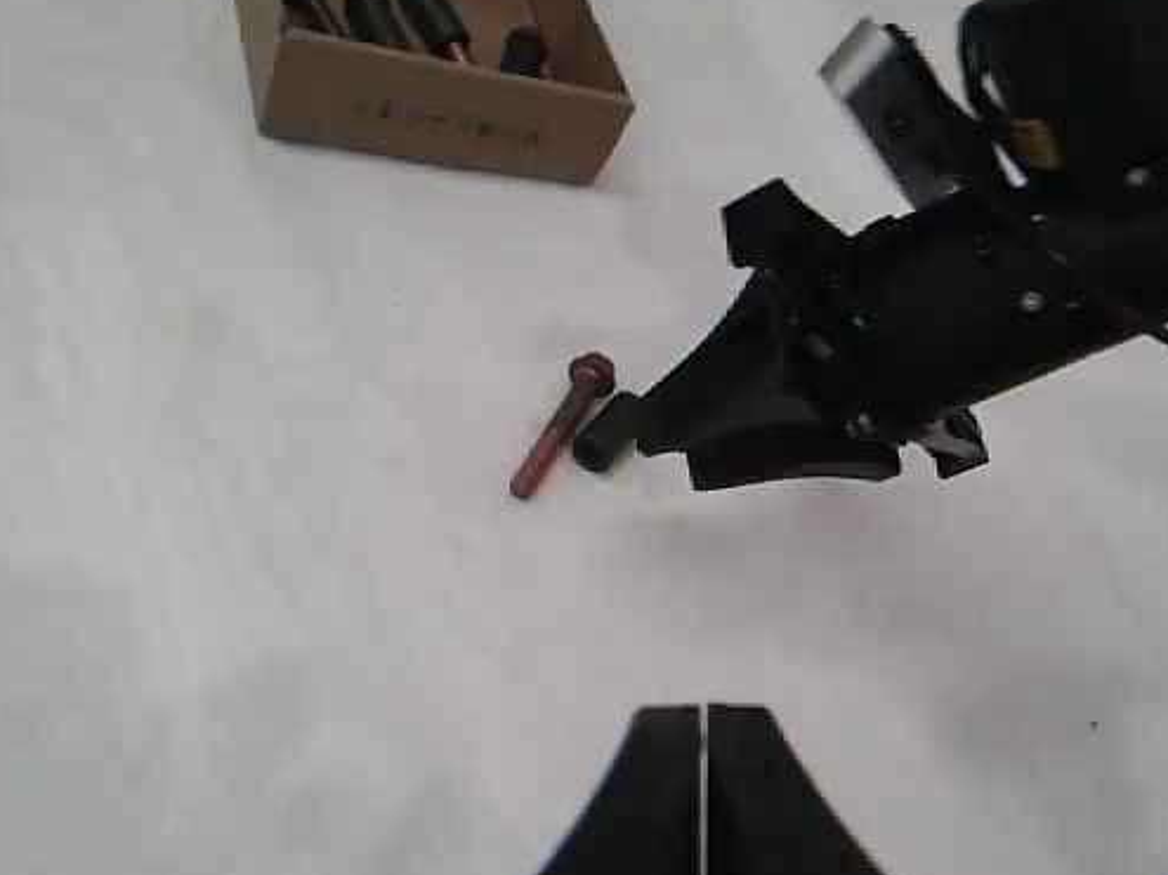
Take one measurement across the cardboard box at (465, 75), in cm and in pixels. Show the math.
Real span ≈ 15.3 cm
Edge pixels: (248, 75), (619, 75)
Span in pixels = 619 − 248 = 371 px
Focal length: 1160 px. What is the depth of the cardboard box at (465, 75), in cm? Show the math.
Distance from the camera = focal length × real span / span in pixels = 1160 × 15.3 / 371 = 47.8 cm
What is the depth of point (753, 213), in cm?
32.5
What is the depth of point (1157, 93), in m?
0.27
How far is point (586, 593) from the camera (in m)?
0.42
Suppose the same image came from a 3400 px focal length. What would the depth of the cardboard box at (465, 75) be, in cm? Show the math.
Distance from the camera = focal length × real span / span in pixels = 3400 × 15.3 / 371 = 140.2 cm
